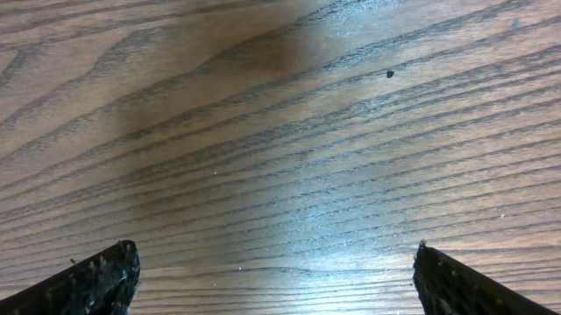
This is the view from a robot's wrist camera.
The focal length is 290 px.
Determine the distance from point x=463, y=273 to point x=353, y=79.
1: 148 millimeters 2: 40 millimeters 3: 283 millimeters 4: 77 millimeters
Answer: 4
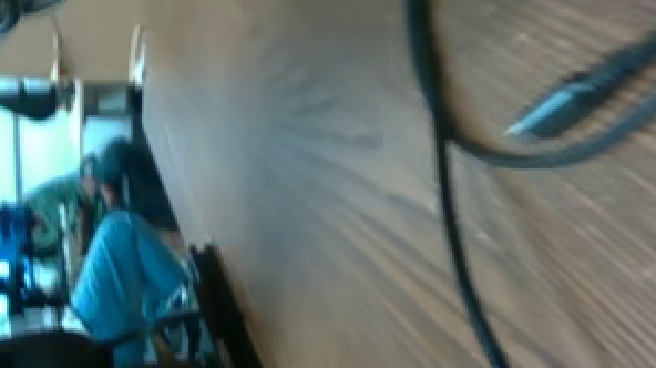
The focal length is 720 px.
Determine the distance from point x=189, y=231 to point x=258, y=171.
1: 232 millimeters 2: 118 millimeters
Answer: 1
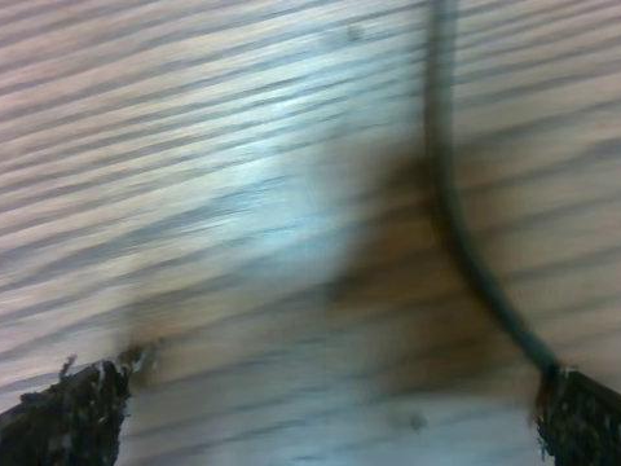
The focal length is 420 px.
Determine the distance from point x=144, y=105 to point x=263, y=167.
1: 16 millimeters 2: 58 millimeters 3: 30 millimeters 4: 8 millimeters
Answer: 3
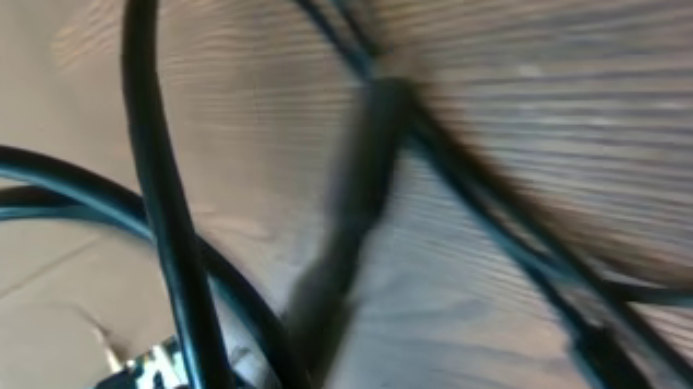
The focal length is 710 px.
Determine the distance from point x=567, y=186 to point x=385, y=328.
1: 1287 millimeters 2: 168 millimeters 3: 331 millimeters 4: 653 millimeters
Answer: 2
